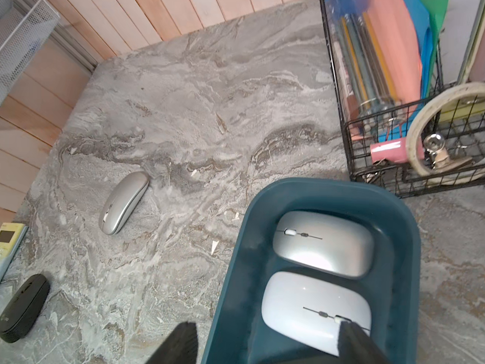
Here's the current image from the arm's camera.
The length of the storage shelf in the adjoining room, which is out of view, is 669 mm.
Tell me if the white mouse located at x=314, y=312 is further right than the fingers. yes
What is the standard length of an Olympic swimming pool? An Olympic swimming pool is 50 metres long.
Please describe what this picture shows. The picture shows computer mice on a table and inside a teal bin, with a black wire basket of stationery nearby and dark gripper fingers at the lower edge.
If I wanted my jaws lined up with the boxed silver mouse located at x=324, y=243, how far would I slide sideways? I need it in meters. 0.056 m right
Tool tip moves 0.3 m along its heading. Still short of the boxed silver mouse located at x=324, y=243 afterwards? no
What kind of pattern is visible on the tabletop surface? A grey marbled pattern
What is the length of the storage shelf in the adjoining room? The storage shelf in the adjoining room is 669 mm long.
